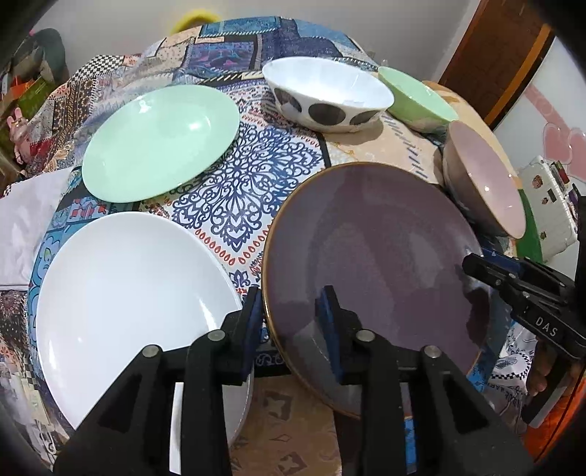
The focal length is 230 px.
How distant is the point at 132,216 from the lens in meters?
0.14

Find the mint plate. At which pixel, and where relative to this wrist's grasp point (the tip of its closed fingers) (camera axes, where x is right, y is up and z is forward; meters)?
[161,143], offset (-0.138, 0.133, 0.061)

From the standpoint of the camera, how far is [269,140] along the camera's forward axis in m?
0.20

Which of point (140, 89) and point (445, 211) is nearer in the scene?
point (445, 211)

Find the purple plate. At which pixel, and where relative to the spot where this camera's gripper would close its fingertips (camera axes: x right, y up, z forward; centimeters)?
(370, 256), offset (5.4, 2.1, 2.0)

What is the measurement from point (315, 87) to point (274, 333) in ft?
0.91

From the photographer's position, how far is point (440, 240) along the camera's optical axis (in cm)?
16.6

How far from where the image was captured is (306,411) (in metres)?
0.11

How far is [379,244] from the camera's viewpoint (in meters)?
0.16

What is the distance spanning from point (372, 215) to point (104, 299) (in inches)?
8.47

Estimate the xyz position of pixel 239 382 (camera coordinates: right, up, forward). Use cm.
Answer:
(-1.9, -5.1, 6.5)

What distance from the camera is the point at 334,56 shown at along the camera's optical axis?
39.8 centimetres

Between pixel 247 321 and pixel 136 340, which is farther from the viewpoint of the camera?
pixel 136 340

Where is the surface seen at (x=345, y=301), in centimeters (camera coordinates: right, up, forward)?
(3.2, -4.0, 13.1)

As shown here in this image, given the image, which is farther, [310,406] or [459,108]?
[459,108]

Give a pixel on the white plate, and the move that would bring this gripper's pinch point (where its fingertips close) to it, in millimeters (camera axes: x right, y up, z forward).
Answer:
(136, 311), offset (-111, -18, -6)

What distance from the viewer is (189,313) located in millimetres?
131

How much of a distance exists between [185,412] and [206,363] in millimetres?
21

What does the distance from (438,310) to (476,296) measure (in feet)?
0.16

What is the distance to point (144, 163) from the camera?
0.583 ft

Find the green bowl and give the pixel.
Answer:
(418, 101)

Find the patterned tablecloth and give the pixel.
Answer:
(234, 190)

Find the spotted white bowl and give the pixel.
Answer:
[326, 97]
